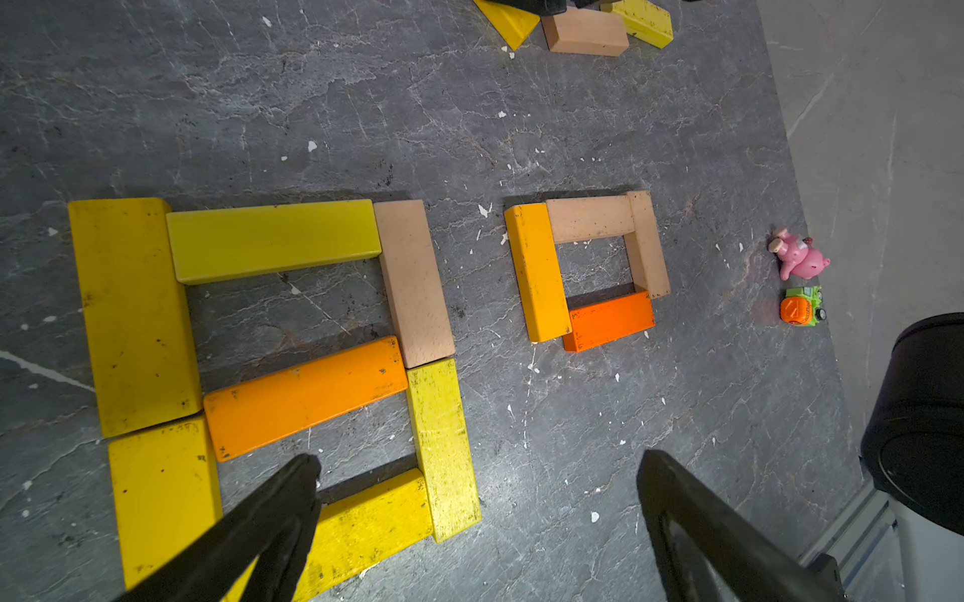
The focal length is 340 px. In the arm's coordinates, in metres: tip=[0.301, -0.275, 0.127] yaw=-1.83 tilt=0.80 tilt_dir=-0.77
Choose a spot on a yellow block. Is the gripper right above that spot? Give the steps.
Yellow block: at (249, 241)
Going straight down, the gripper lands at: (392, 420)
Offset right in the image ≈ -0.076 m
Offset up in the image ≈ 0.082 m
Image right, in the arm's axes = (cos(yaw), sin(yaw)) = (cos(-1.83), sin(-1.83)) = (-0.256, -0.967)
Image up, in the arm's axes = (-sin(yaw), cos(yaw)) = (0.967, -0.256)
Move = offset right × image right + offset up × image up = -0.076 × (-0.256, -0.967) + 0.082 × (0.967, -0.256) = (0.099, 0.053) m
Target = tip + move = (0.301, -0.275) + (0.099, 0.053) = (0.400, -0.222) m
Distance to move = √(0.099² + 0.053²) = 0.112 m
Lined up (within 0.02 m)? 0.112 ≥ 0.02, so no
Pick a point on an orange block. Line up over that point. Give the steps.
Orange block: at (272, 406)
Going straight down, the gripper lands at: (392, 420)
Offset right in the image ≈ -0.059 m
Offset up in the image ≈ 0.011 m
Image right, in the arm's axes = (cos(yaw), sin(yaw)) = (cos(-1.83), sin(-1.83)) = (-0.256, -0.967)
Image up, in the arm's axes = (-sin(yaw), cos(yaw)) = (0.967, -0.256)
Move = offset right × image right + offset up × image up = -0.059 × (-0.256, -0.967) + 0.011 × (0.967, -0.256) = (0.026, 0.054) m
Target = tip + move = (0.301, -0.275) + (0.026, 0.054) = (0.327, -0.221) m
Distance to move = √(0.026² + 0.054²) = 0.060 m
Lined up already (within 0.02 m)? 0.060 ≥ 0.02, so no
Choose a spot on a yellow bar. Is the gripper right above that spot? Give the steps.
Yellow bar: at (437, 415)
Going straight down, the gripper lands at: (392, 420)
Offset right in the image ≈ 0.021 m
Offset up in the image ≈ 0.002 m
Image right, in the arm's axes = (cos(yaw), sin(yaw)) = (cos(-1.83), sin(-1.83)) = (-0.256, -0.967)
Image up, in the arm's axes = (-sin(yaw), cos(yaw)) = (0.967, -0.256)
Move = offset right × image right + offset up × image up = 0.021 × (-0.256, -0.967) + 0.002 × (0.967, -0.256) = (-0.003, -0.021) m
Target = tip + move = (0.301, -0.275) + (-0.003, -0.021) = (0.298, -0.296) m
Distance to move = √((-0.003)² + (-0.021)²) = 0.021 m
Lined up (within 0.02 m)? 0.021 ≥ 0.02, so no
